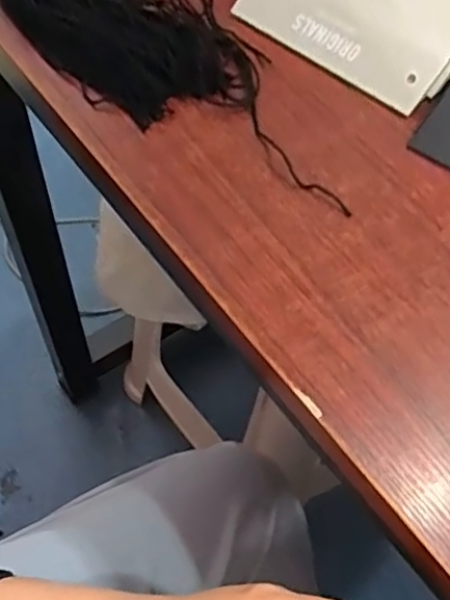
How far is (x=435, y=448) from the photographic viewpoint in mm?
267

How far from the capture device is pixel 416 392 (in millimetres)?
282

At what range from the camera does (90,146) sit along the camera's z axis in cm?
35.2

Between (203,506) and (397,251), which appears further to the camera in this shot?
(203,506)

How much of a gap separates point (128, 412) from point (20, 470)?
0.201 metres

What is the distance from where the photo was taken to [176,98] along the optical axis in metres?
0.377

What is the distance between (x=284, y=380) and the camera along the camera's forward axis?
0.915 feet

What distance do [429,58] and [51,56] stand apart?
0.680 feet

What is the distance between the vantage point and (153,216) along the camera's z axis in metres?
0.335

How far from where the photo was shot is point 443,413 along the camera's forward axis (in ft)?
0.908

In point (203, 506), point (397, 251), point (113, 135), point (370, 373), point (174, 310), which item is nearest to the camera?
point (370, 373)

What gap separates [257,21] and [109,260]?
357mm

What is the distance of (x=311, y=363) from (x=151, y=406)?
0.802 m

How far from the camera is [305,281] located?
1.029 feet

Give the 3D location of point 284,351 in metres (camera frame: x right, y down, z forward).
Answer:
(0.025, 0.025, 0.287)

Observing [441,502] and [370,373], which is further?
[370,373]

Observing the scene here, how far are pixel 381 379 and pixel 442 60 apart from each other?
0.634 ft

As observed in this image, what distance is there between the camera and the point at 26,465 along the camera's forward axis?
0.990 m

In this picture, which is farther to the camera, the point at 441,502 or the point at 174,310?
the point at 174,310

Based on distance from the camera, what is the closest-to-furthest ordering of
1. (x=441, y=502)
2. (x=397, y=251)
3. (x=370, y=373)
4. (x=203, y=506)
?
(x=441, y=502) < (x=370, y=373) < (x=397, y=251) < (x=203, y=506)

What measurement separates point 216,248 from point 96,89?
0.411 feet

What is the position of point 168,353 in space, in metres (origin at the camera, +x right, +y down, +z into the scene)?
(-0.100, 0.097, 1.113)

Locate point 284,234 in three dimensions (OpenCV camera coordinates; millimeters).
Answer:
(27, -29, 331)
